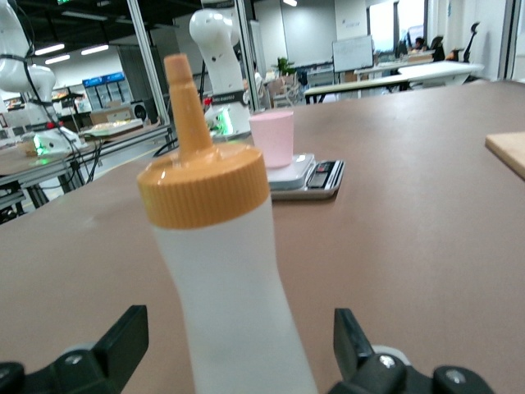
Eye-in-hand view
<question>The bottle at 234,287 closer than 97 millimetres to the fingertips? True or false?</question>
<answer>true</answer>
